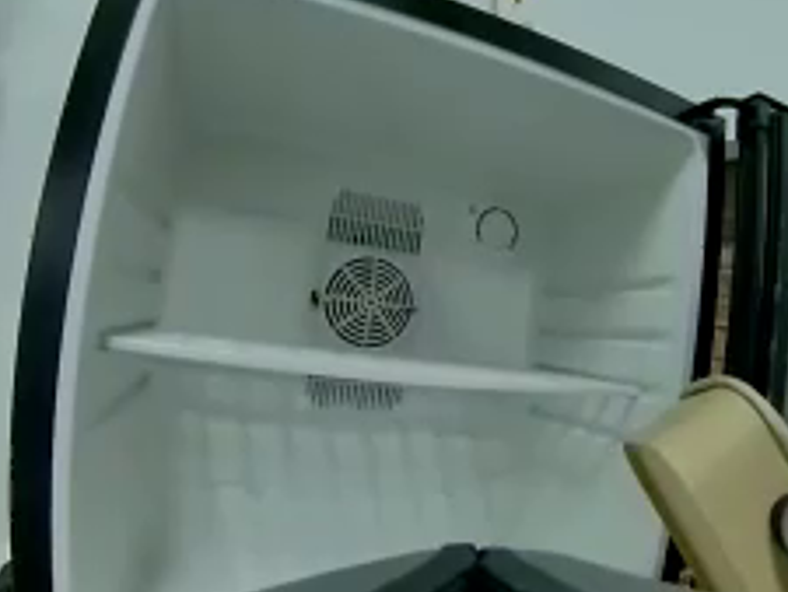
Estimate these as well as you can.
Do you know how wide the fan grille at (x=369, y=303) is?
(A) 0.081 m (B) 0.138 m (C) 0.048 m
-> A
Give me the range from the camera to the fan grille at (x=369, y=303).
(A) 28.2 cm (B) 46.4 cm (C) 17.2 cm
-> B
